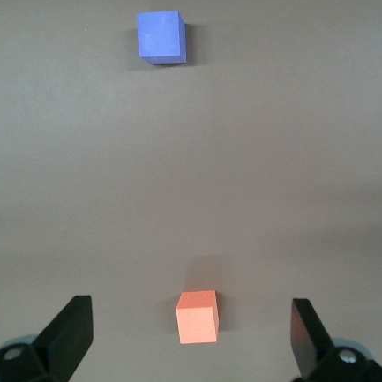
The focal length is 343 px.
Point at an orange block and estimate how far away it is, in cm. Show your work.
Position in the image: (198, 316)
Edges: (197, 290), (197, 343)
Span in the image = 343 − 290 = 53 px
Real span ≈ 8.5 cm
Depth = focal length × real span / span in the image = 343 × 8.5 / 53 = 55.0 cm
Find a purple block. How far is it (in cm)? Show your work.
Position in the image: (161, 37)
Edges: (160, 12), (162, 65)
Span in the image = √((162 − 160)² + (65 − 12)²) = 53 px
Real span ≈ 7.4 cm
Depth = focal length × real span / span in the image = 343 × 7.4 / 53 = 47.9 cm
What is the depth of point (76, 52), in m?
0.547
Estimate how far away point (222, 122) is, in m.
0.555
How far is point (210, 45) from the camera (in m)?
0.535
